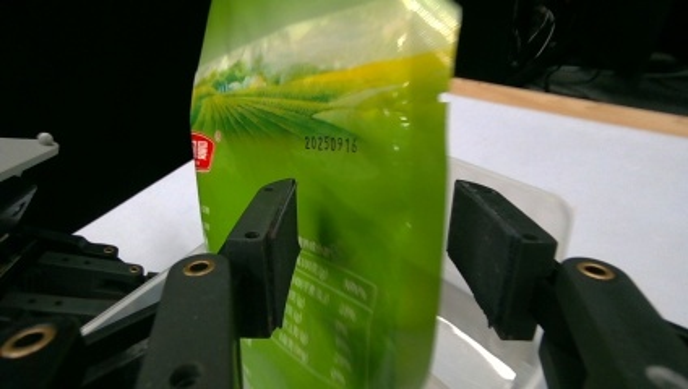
[request] Point to the tub.
[reply] 550,214
[request] how far away is pixel 154,250 from the camera in this shot
[reply] Pixel 154,250 sits about 30.5 cm away.
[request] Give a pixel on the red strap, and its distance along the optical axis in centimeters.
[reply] There isn't a red strap in this view.
